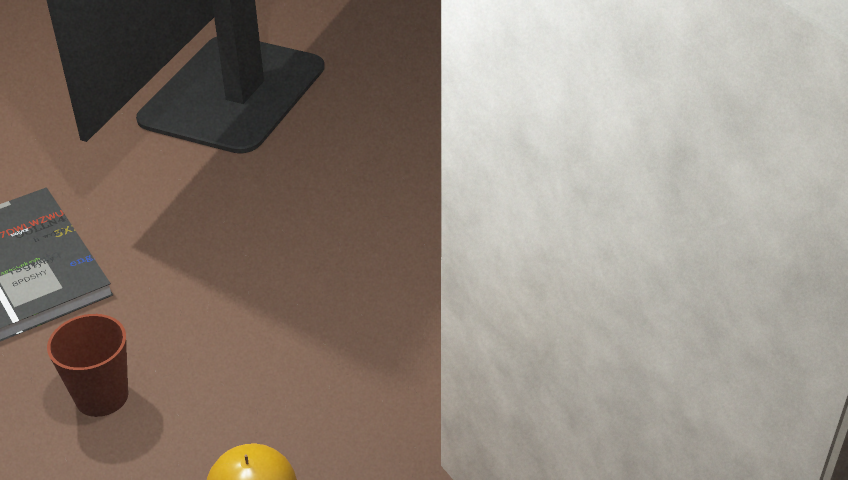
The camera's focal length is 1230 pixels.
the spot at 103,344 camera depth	1.17 m.
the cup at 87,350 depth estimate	1.18 m.
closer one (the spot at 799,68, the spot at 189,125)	The spot at 799,68.
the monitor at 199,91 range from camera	1.55 m.
